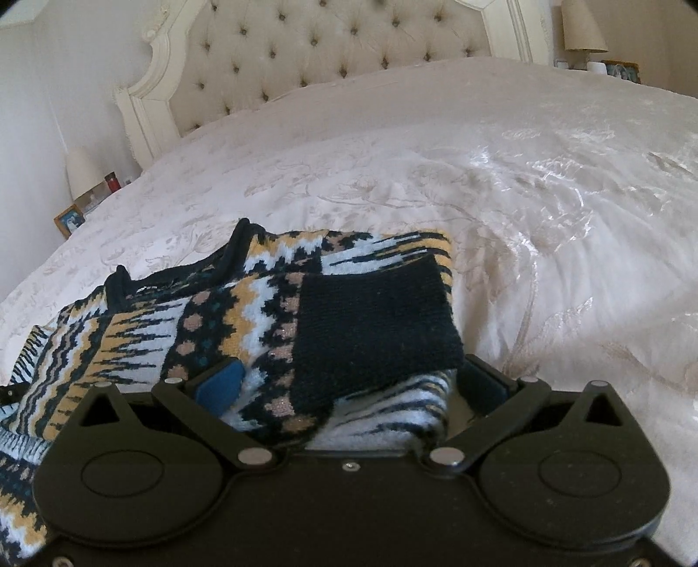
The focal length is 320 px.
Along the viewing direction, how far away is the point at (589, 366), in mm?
Around 90 mm.
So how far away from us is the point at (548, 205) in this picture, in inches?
Around 7 in.
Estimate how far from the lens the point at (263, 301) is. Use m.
Around 0.16 m.
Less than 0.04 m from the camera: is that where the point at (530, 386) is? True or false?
False.
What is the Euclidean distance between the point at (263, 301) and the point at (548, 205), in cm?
Around 18 cm.
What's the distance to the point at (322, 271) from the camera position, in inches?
Around 7 in.
